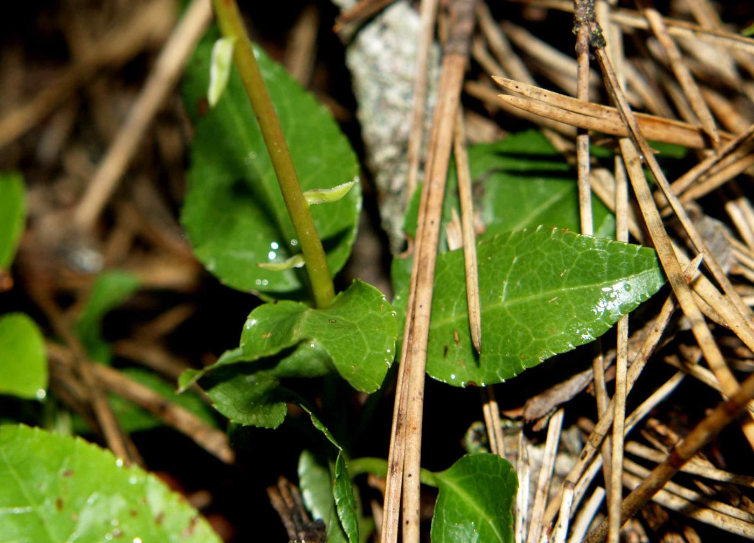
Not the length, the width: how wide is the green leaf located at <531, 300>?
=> Looks like 1.3 centimetres.
